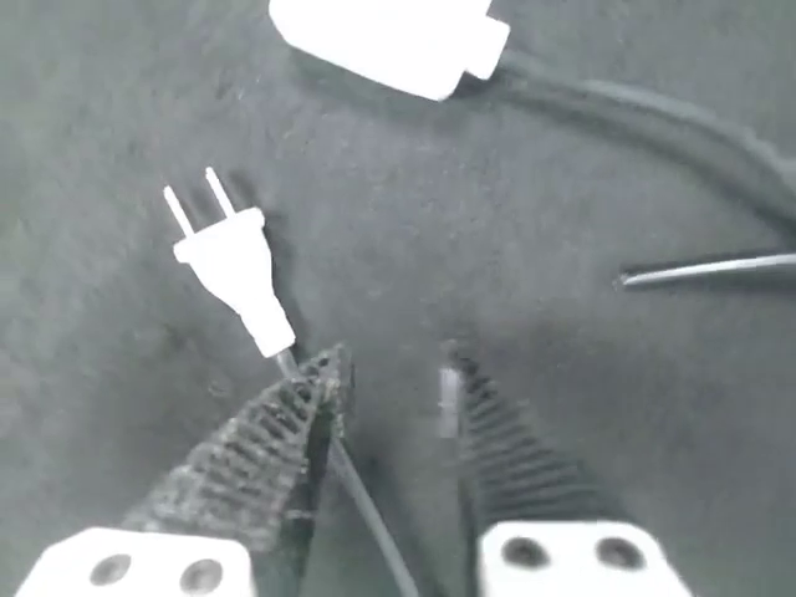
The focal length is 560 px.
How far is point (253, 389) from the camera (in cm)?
16.8
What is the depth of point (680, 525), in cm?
16.6
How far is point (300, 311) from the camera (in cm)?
16.4
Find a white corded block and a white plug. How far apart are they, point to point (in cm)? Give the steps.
White corded block: pixel (416, 46), depth ≈ 13.7 cm
White plug: pixel (228, 254), depth ≈ 15.7 cm
Difference in the image plane ≈ 7.1 cm
Depth difference = 15.7 − 13.7 = 2.0 cm
Total distance = √(difference in the image plane² + depth difference²) = √(7.1² + 2.0²) = 7.4 cm
